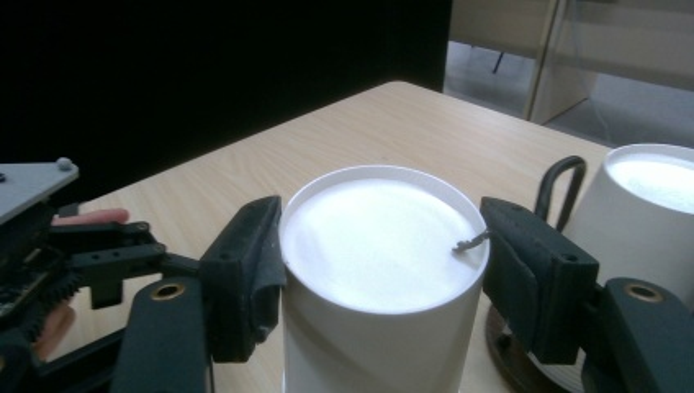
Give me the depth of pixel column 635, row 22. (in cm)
125.2
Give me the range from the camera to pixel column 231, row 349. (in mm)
71
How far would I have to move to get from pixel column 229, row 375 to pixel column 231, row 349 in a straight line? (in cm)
20.9
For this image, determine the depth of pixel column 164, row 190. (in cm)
43.6
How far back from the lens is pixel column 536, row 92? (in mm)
1647
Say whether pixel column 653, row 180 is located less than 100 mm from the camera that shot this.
No
